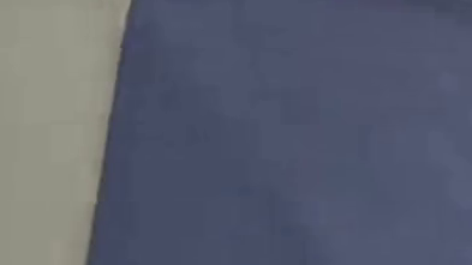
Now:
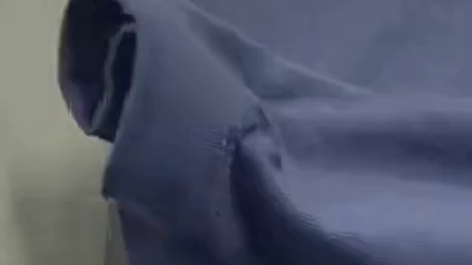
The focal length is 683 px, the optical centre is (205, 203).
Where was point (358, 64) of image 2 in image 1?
[291, 93]
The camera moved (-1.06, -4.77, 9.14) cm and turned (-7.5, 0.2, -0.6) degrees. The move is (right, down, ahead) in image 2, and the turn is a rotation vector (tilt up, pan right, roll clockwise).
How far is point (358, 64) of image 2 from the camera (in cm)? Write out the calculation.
Match in image 1: (291, 93)
Lens distortion: too large to triangulate
Estimated depth ≈ 22.1 cm
